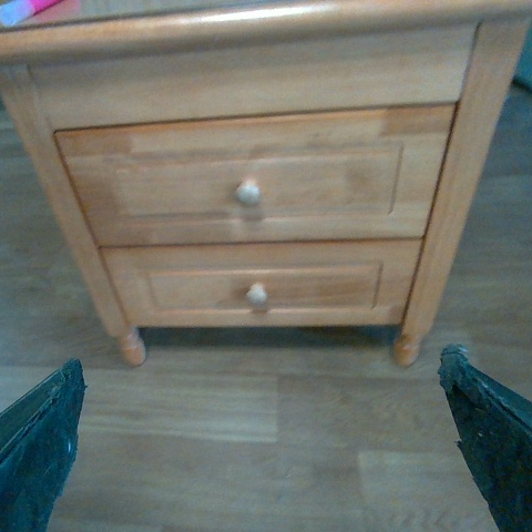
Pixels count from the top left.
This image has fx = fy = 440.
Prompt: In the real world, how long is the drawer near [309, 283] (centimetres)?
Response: 36.5 centimetres

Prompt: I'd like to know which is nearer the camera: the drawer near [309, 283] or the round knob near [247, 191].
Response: the round knob

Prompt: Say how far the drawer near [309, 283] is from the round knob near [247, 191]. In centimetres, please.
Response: 16.0 centimetres

